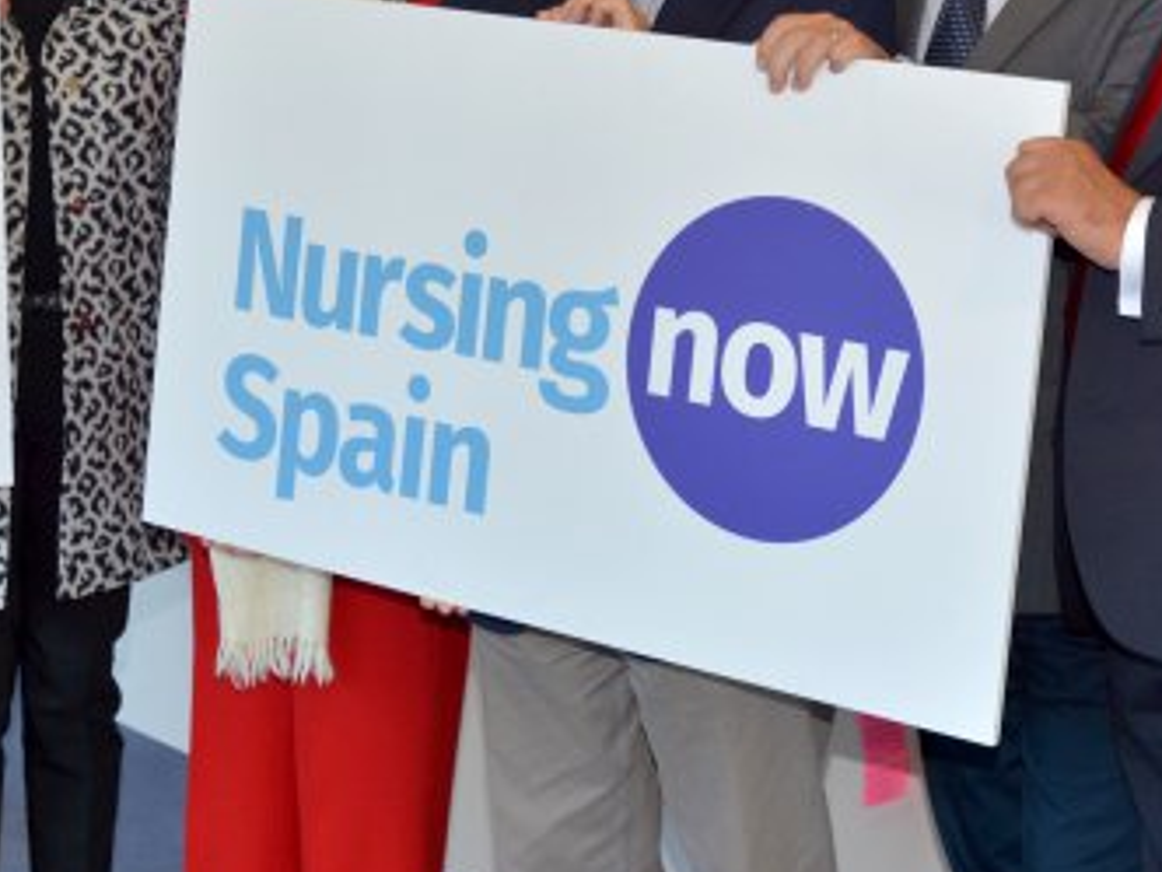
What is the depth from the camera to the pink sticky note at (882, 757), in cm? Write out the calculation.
Edges: (884, 720), (888, 806)
True size parallel to the image plane: about 12.0 cm
Apparent size = sqrt((888 - 884)^2 + (806 - 720)^2) = 86 px
Focal length: about 2440 px
Depth = focal length * true size / apparent size = 2440 * 12.0 / 86 = 340.5 cm
